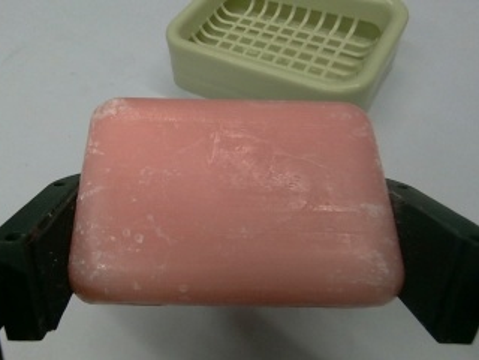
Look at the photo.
[request] If the soap dish at <258, 48> were pushed to the pink soap bar, would it move closer to the viewer or farther from the viewer?
[reply] closer
[request] Does the pink soap bar measure under 0.1 m across? True or false?
[reply] true
[request] On the screen, which way vertically is the pink soap bar from the soap dish at <258, 48>? Up or down?
[reply] down
